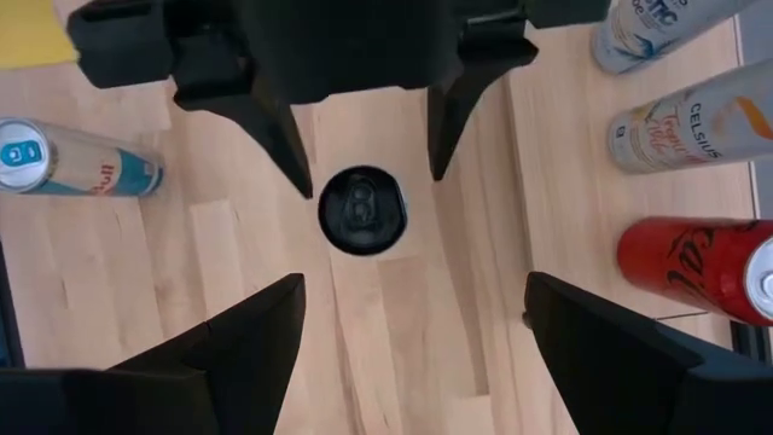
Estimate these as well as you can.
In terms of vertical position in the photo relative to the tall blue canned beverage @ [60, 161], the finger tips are further down.
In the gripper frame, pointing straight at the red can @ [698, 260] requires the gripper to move down.
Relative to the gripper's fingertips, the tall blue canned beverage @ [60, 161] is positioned 23.1 cm to the left, 0.1 cm up and 16.4 cm forward.
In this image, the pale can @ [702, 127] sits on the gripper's right.
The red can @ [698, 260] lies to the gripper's right.
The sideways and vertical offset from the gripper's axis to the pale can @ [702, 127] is 18.4 cm to the right and 2.6 cm up.
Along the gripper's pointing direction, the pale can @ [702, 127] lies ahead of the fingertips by 14.6 cm.
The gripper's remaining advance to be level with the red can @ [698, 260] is 13.0 cm.
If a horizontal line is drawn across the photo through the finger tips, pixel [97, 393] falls below it.
